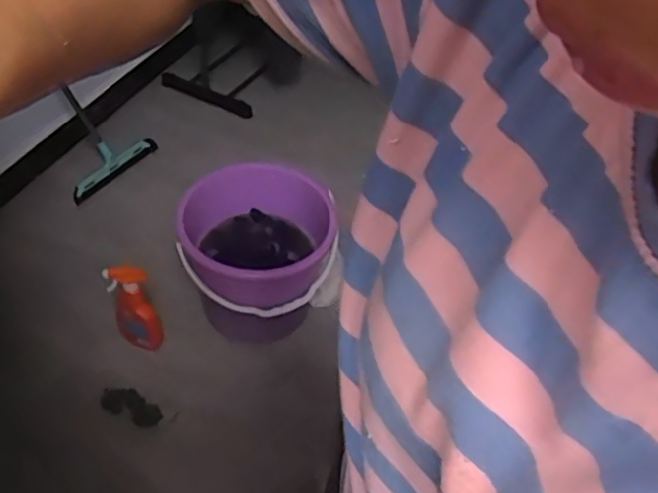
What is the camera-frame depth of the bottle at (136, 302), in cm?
137.7
